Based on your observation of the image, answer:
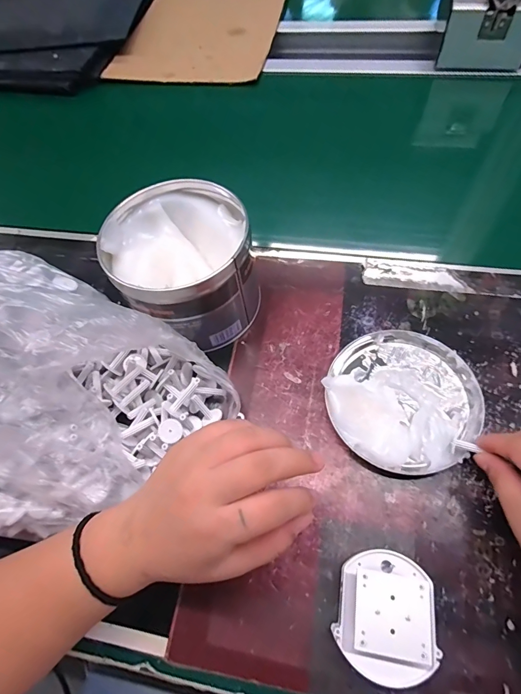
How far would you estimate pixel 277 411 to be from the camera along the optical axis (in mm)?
335

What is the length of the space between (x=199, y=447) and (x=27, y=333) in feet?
0.498

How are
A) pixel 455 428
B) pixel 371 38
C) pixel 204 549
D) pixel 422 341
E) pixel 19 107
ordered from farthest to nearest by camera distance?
pixel 19 107
pixel 371 38
pixel 422 341
pixel 455 428
pixel 204 549

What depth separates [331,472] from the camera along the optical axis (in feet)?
1.003

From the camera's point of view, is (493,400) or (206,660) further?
(493,400)

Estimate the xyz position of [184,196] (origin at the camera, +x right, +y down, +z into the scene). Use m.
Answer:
(-0.072, -0.143, 0.358)

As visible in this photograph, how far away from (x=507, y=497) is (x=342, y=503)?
11.3 cm

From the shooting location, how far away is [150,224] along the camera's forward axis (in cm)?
35.9

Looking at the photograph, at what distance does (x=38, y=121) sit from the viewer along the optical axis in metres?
1.172

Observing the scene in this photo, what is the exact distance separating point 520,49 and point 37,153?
52.39 inches

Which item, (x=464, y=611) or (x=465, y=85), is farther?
(x=465, y=85)

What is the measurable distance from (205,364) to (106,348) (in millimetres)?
78

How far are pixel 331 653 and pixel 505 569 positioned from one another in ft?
0.447

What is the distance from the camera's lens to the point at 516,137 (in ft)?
2.336

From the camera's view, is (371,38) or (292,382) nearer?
(292,382)

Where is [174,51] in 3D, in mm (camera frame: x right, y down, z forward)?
(-156, -538, 690)

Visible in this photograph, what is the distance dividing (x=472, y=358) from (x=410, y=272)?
0.368 ft

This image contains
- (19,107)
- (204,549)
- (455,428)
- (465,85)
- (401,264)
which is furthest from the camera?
(19,107)

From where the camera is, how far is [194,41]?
0.697 metres

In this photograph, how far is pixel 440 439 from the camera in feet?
0.998

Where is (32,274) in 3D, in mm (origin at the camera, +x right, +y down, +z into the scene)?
(-197, -62, 326)

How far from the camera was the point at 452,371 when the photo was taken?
33.6cm

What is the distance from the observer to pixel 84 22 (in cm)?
66.7
